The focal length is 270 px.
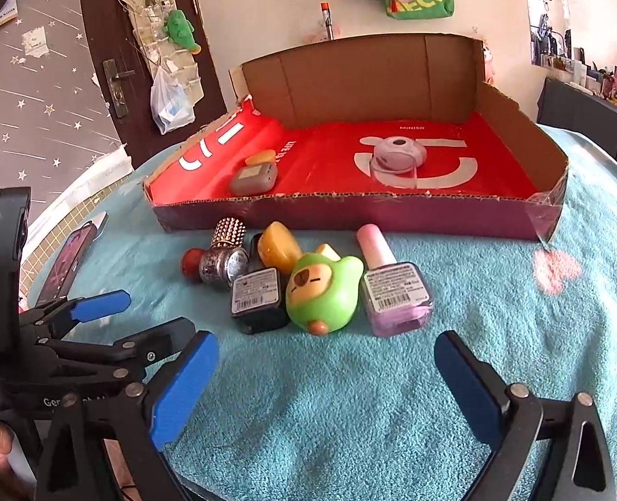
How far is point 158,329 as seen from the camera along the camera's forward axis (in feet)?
0.411

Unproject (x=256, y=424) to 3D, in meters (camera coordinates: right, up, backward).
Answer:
(-0.027, -0.086, -0.113)

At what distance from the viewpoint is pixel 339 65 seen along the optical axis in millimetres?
321

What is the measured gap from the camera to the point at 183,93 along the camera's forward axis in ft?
3.044

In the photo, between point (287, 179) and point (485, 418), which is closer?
point (485, 418)

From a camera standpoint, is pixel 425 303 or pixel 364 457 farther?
pixel 425 303

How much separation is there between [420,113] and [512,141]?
17.4 cm

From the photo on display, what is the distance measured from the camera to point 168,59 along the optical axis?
881 mm

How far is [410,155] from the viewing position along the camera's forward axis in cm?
23.1

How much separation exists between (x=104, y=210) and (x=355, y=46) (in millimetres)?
513

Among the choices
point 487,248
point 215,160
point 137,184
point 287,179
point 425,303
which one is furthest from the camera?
point 137,184

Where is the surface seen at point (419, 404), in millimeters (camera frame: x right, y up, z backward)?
(51, -71, -103)

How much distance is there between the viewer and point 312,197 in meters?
0.173

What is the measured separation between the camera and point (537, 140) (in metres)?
0.138

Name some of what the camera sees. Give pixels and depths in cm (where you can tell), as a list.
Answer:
- grey case (253, 179): 26.2 cm
- red ball (190, 262): 18.8 cm
- yellow stone (279, 247): 16.9 cm
- dark door (121, 47)
- pink polish bottle (393, 290): 13.4 cm
- green toy (323, 292): 12.9 cm

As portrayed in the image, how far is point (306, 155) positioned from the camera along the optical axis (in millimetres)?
317

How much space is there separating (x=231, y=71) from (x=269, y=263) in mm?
342

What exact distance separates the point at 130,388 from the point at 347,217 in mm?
164
